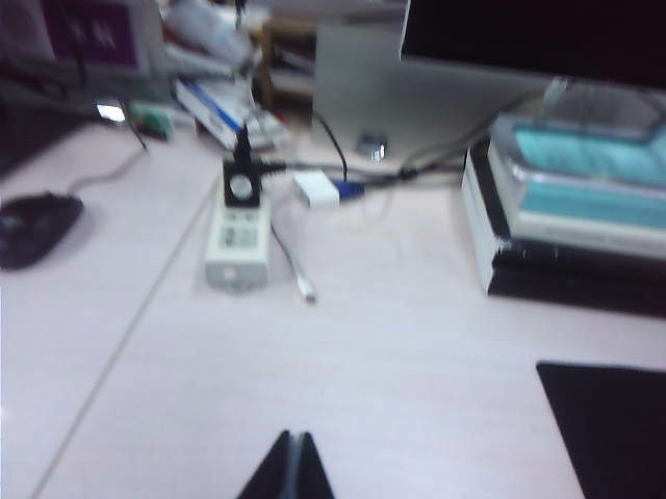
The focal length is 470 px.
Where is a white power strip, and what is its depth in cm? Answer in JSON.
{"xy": [239, 238], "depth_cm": 43.9}
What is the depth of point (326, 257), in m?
0.488
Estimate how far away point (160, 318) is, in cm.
40.1
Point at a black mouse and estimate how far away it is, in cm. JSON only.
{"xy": [35, 220], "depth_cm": 43.9}
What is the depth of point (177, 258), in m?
0.462
